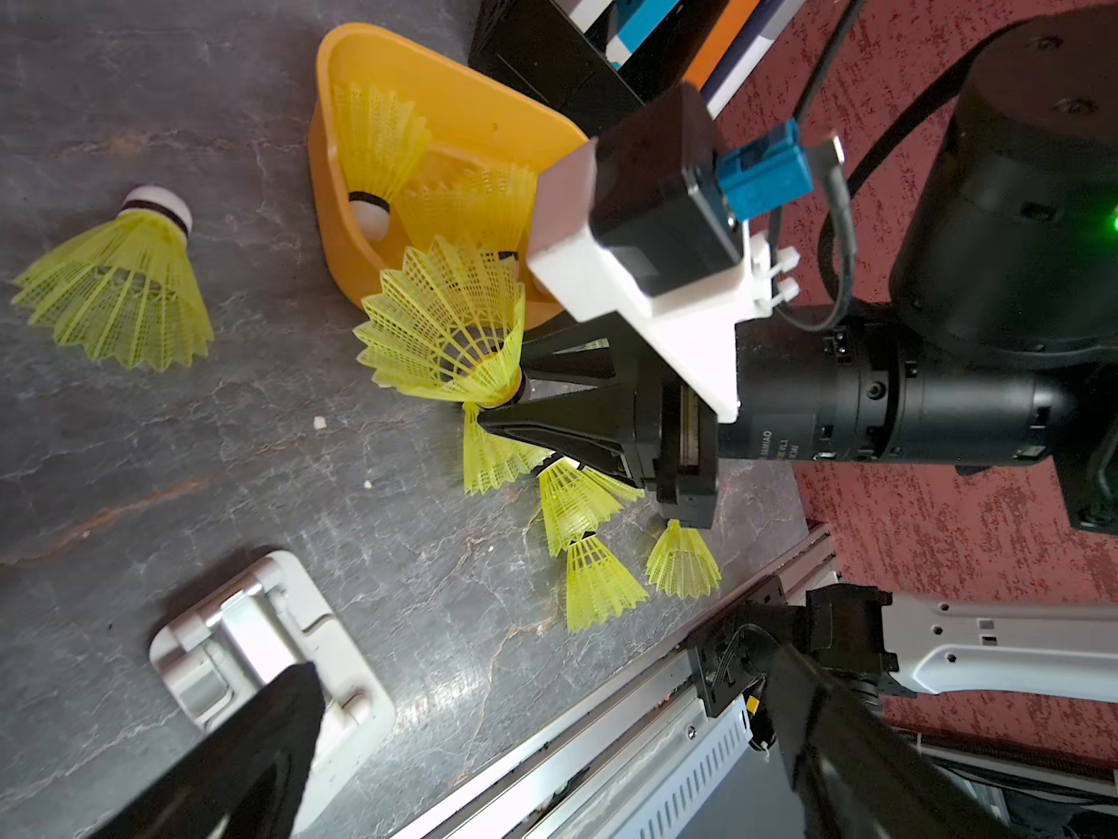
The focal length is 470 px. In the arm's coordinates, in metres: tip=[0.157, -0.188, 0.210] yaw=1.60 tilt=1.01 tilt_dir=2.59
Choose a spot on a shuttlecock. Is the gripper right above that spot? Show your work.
Shuttlecock: pixel (113, 289)
Where the gripper would land: (293, 626)
Gap right in the image ≈ -0.098 m
Gap up in the image ≈ 0.143 m
Image right, in the arm's axes = (cos(yaw), sin(yaw)) = (cos(1.60), sin(1.60)) = (-0.029, 1.000)
Image up, in the arm's axes = (-sin(yaw), cos(yaw)) = (-1.000, -0.029)
Move = gap right × image right + gap up × image up = -0.098 × (-0.029, 1.000) + 0.143 × (-1.000, -0.029) = (-0.140, -0.102) m
New position = tip + move = (0.157, -0.188) + (-0.140, -0.102) = (0.017, -0.290) m
Length of the move = √((-0.140)² + (-0.102)²) = 0.173 m
Lined up (within 0.02 m)? 0.173 ≥ 0.02, so no
